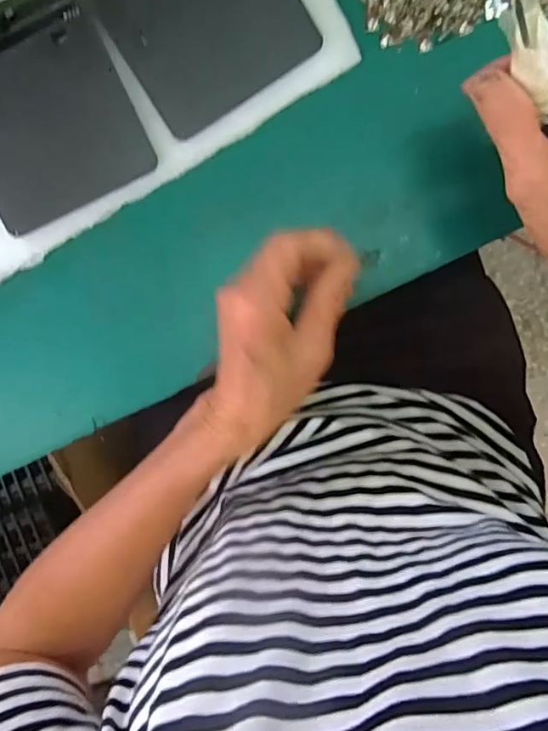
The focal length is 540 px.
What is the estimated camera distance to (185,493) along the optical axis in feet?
1.041

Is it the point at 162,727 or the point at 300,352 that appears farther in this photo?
the point at 300,352

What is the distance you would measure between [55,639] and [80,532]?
57 mm

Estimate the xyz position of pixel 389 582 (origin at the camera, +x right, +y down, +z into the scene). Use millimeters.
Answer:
(55, 103, 273)

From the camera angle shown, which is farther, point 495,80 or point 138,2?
point 138,2

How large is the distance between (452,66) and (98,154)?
23.3cm

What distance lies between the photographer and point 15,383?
373 millimetres

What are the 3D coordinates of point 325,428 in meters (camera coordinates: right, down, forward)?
(0.037, 0.045, 0.405)

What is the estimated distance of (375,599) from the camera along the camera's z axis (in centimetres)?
26.3

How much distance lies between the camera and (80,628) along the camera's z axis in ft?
1.039

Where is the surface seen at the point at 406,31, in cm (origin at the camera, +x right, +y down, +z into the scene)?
(8.4, -21.1, 32.7)

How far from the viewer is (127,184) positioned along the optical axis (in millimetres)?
340

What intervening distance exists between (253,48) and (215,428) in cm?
23.9

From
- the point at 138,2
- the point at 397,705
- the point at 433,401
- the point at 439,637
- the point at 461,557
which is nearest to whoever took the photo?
the point at 397,705

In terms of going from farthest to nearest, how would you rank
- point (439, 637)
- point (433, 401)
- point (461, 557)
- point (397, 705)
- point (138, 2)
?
1. point (433, 401)
2. point (138, 2)
3. point (461, 557)
4. point (439, 637)
5. point (397, 705)

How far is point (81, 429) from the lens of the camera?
37.0 centimetres

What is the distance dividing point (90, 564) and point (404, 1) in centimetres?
39.3

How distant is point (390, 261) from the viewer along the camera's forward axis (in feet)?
1.153

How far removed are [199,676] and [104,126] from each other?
1.018 ft

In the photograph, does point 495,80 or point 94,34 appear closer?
point 495,80

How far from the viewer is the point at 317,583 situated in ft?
0.903

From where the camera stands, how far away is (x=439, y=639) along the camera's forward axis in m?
0.232

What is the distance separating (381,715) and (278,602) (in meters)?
0.069
